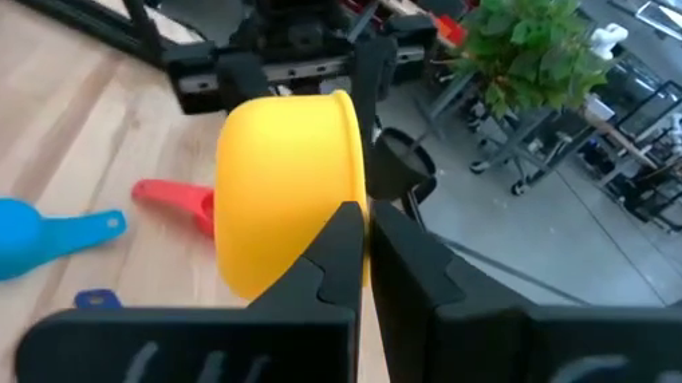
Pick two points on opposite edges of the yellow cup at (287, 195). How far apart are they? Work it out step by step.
Actual span ≈ 4.0 cm
Opposite edges: (214, 202), (365, 189)
Apparent span = √((365 - 214)² + (202 - 189)²) = 152 px
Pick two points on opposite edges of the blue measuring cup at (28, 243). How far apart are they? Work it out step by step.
Actual span ≈ 5.2 cm
Opposite edges: (28, 205), (28, 271)
Apparent span = 271 - 205 = 66 px
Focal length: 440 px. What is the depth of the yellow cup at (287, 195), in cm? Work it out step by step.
Distance from the camera = focal length · actual span / apparent span = 440 · 4.0 / 152 = 11.6 cm
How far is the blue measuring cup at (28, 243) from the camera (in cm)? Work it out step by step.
Distance from the camera = focal length · actual span / apparent span = 440 · 5.2 / 66 = 34.7 cm
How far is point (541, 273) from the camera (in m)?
2.954
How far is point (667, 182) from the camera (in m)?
4.748
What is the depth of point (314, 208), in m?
0.110
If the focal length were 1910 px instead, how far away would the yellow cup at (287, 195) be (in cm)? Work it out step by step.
Distance from the camera = focal length · actual span / apparent span = 1910 · 4.0 / 152 = 50.3 cm
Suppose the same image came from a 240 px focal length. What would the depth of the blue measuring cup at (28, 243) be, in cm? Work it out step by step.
Distance from the camera = focal length · actual span / apparent span = 240 · 5.2 / 66 = 18.9 cm
